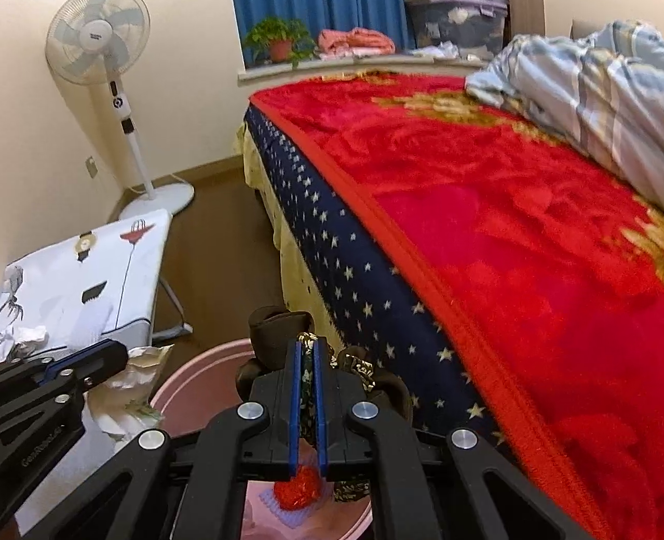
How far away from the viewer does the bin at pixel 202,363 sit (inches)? 12.8 inches.
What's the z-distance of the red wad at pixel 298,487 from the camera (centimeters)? 41.1 centimeters.
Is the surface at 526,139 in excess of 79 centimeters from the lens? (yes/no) No.
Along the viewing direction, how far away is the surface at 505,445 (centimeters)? 12.6 centimeters.
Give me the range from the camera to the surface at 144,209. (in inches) 49.3 inches.
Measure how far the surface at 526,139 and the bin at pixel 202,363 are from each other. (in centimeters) 57.5 centimeters.
